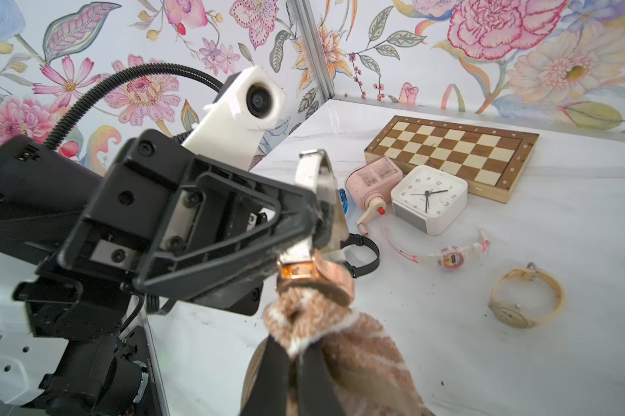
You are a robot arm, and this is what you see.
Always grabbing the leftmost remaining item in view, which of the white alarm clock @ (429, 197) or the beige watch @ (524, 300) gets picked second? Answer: the beige watch
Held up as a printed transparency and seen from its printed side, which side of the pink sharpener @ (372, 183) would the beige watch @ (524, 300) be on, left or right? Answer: right
